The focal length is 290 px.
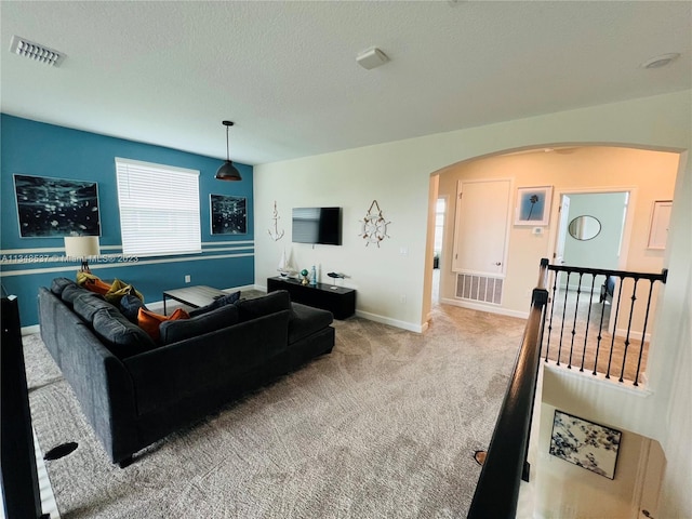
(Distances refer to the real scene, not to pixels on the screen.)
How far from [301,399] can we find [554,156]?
4805 mm

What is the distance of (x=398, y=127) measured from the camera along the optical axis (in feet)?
11.4

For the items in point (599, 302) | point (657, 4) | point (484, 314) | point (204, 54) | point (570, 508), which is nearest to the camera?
point (657, 4)

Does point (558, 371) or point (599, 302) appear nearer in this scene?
point (558, 371)

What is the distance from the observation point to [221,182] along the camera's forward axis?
547 cm

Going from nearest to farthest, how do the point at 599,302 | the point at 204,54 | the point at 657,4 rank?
the point at 657,4 → the point at 204,54 → the point at 599,302

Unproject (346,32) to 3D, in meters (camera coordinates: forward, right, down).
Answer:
(1.80, 0.00, -1.41)

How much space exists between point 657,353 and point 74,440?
454 cm

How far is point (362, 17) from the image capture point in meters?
1.67

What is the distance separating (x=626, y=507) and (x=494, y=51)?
188 inches

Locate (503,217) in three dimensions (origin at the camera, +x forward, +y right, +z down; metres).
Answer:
(4.75, 2.58, -0.68)

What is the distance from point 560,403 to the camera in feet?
9.50

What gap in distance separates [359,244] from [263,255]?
2.47 m

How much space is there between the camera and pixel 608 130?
2.70m

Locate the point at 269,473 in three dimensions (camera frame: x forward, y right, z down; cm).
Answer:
(174, -46, 128)

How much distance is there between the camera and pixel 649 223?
3.73 m

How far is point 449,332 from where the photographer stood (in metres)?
4.04

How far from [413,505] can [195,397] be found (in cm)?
155

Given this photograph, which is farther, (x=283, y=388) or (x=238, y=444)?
(x=283, y=388)

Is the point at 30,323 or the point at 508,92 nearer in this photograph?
the point at 508,92

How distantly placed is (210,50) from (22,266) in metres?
3.71

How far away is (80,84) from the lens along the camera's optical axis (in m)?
2.55

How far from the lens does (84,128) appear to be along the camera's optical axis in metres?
3.74
